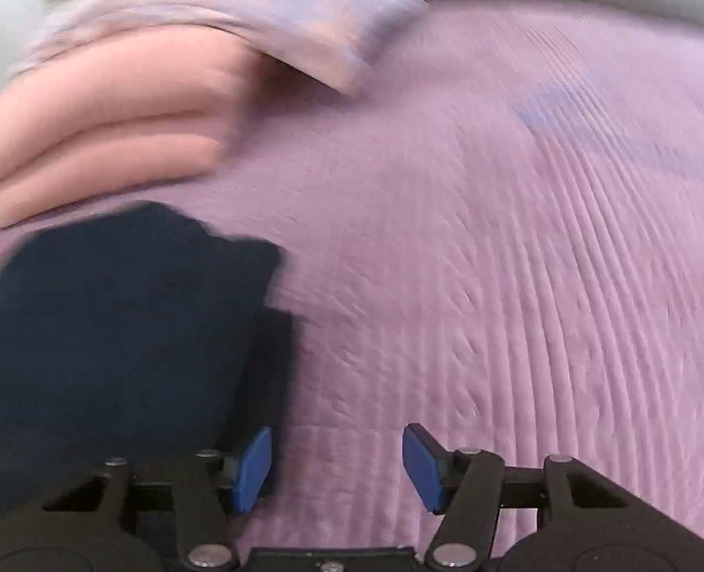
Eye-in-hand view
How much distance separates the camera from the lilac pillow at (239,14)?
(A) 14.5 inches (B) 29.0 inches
A

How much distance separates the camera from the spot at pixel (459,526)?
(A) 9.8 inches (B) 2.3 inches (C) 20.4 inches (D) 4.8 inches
B

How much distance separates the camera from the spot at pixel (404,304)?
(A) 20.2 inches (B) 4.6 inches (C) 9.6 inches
C

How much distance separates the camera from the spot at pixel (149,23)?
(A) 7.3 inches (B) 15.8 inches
B

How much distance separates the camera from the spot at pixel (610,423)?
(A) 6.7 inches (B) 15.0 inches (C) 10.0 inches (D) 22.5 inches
A

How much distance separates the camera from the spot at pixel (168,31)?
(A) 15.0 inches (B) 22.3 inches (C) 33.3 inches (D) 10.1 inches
A

